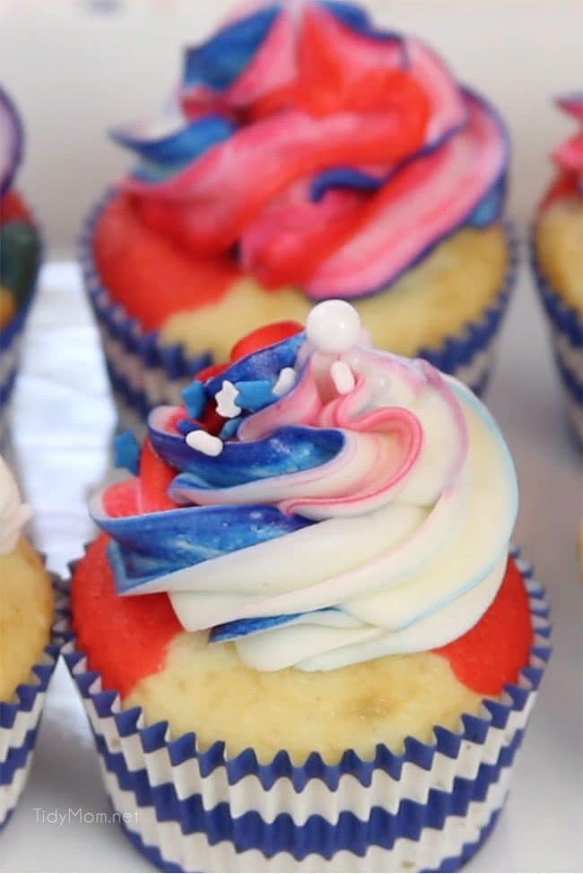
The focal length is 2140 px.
As for the yellow cake layer at pixel [301, 700] and the spot at pixel [296, 38], the farther away is the spot at pixel [296, 38].
Between the paper baking cup at pixel [177, 367] and the white frosting swirl at pixel [368, 520], the one that comes first in depth is the white frosting swirl.
Comparing the spot at pixel [127, 62] and the red cake layer at pixel [154, 627], the smaller distance from the camera belongs to the red cake layer at pixel [154, 627].
The spot at pixel [431, 692] has a depth from the camera of 28.5 centimeters.
Between the white frosting swirl at pixel [368, 520] and the red cake layer at pixel [154, 627], the distance is 3.3 centimeters.
As the crow flies, the spot at pixel [269, 77] to the yellow cake layer at pixel [301, 700] is 13.4 centimeters.
The distance of the spot at pixel [431, 692] from the paper baking cup at pixel [177, 367] is about 10.0 centimeters.
